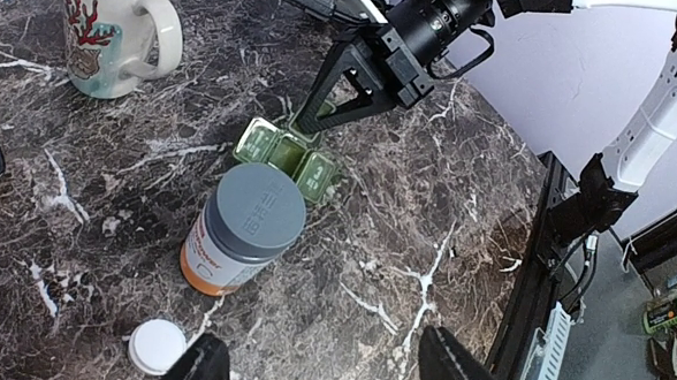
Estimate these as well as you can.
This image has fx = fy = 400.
(1) Moving the small white cap seen at (158, 343) away from the photo's centre by pushing: which side is the pusher on, right or left?
Solution: right
(2) If the image were rotated by two quarter turns, would the small white cap seen at (158, 343) sit on the left or right?
Solution: right
